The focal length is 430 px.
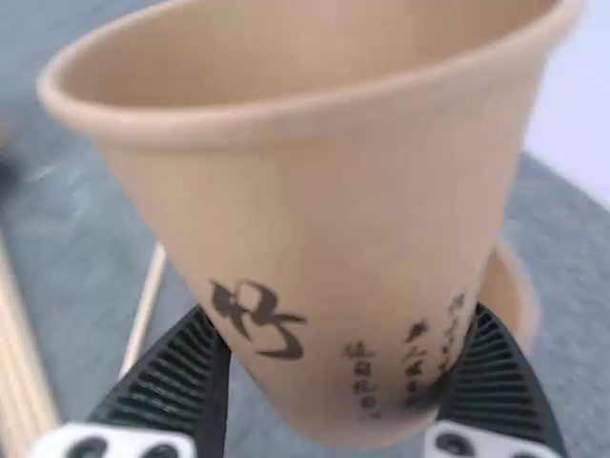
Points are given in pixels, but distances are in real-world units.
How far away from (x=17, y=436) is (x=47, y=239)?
0.11 metres

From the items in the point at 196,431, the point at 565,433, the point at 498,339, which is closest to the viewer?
the point at 196,431

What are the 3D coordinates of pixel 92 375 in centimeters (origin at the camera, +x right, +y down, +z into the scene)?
(-13.3, 8.8, 25.9)

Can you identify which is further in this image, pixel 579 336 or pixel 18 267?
pixel 579 336

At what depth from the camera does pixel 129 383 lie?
8.6 centimetres

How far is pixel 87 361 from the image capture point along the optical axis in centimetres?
26.0

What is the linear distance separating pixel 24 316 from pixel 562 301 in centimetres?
44.1

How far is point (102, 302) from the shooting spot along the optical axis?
10.71 inches

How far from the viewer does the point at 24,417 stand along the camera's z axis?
23.9cm

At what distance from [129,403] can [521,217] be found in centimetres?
42.3

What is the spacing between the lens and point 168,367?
9.2 centimetres

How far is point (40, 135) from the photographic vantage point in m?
0.29

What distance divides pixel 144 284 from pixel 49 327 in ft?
0.19

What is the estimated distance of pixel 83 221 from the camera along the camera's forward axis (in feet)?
0.92

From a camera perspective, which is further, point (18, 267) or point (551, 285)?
point (551, 285)

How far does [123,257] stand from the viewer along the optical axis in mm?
284

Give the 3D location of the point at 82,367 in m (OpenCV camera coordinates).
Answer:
(-0.139, 0.083, 0.259)
